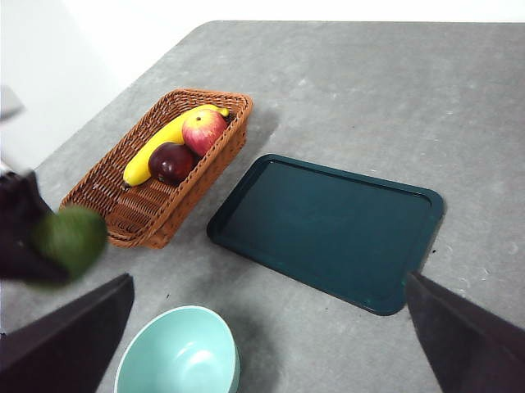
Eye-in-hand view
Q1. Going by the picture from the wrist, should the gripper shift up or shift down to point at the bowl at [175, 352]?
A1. down

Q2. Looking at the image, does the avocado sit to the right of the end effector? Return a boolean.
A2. false

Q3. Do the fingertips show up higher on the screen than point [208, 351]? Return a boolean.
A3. true

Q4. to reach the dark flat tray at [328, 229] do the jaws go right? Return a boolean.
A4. true

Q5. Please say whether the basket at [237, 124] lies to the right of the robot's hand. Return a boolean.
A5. false

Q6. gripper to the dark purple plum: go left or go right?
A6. left

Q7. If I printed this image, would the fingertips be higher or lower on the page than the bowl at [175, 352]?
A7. higher

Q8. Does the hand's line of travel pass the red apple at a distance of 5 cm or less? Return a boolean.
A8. false

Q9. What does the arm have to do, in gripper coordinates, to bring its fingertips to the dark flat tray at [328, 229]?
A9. 7.2 cm right, then 12.9 cm down, then 29.7 cm forward

